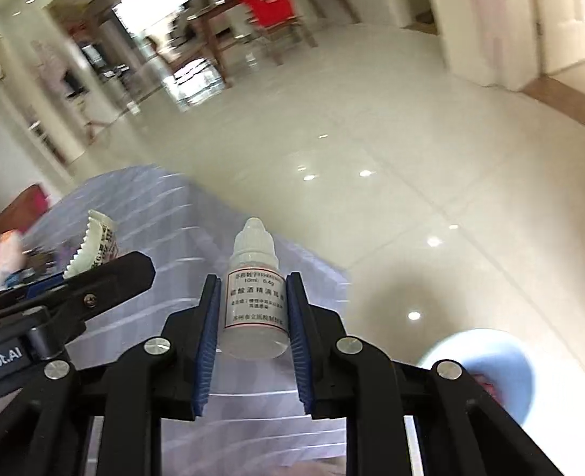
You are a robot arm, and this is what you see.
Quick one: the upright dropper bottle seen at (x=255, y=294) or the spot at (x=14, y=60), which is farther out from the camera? The spot at (x=14, y=60), it's more distant.
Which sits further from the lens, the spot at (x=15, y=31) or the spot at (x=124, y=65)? The spot at (x=124, y=65).
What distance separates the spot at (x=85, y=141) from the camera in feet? The depth is 12.0 ft.
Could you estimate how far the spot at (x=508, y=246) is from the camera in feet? That's 2.8 ft.
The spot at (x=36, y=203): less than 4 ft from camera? No.
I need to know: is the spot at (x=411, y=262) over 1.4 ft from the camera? Yes.
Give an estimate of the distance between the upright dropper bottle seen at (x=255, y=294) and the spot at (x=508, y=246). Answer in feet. Best guess: 3.2 ft.
